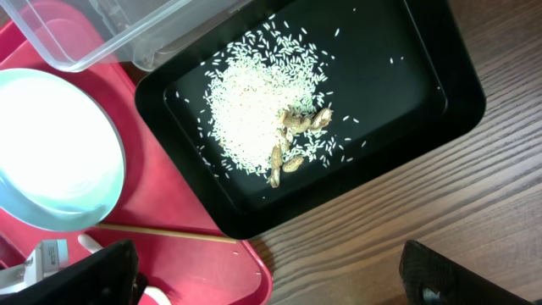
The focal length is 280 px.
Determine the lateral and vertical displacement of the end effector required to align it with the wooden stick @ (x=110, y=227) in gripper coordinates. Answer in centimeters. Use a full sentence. The alignment correction needed for the wooden stick @ (x=110, y=227) in gripper coordinates is 19.7 cm to the left and 15.4 cm down.
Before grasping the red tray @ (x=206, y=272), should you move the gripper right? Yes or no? No
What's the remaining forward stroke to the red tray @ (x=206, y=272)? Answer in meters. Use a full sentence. Projected onto the approach axis, the distance from the fingertips to the red tray @ (x=206, y=272) comes to 0.181 m.
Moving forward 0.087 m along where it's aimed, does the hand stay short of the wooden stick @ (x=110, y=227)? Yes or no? Yes
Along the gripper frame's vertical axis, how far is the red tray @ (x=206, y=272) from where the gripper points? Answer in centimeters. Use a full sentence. In the gripper frame, the vertical correction needed to align with the red tray @ (x=206, y=272) is 21.3 cm down.
